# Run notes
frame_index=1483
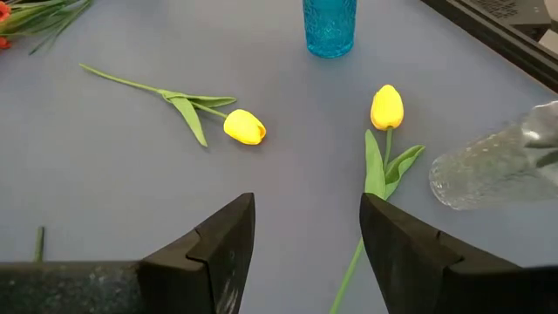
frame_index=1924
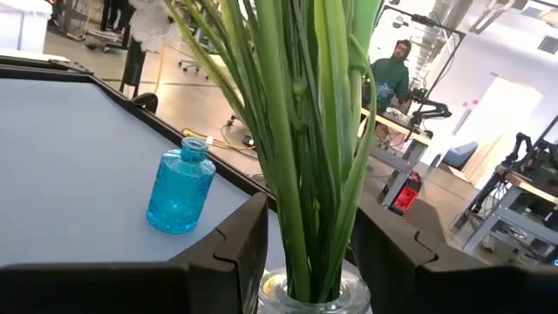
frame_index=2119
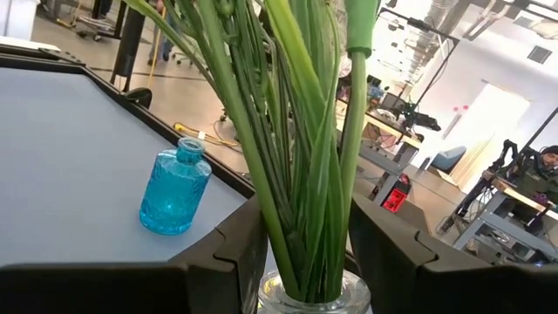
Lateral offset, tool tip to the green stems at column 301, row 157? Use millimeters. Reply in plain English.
Approximately 5 millimetres left.
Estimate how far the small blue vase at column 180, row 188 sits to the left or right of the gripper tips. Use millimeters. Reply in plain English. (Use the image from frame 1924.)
For the small blue vase at column 180, row 188: 126 millimetres left.
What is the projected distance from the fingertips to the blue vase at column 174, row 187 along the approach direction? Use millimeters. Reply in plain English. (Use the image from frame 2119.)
The blue vase at column 174, row 187 is 180 millimetres ahead.
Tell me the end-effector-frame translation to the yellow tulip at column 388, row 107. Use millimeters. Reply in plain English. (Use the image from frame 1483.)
I'd say 98 millimetres right, 2 millimetres up and 196 millimetres forward.
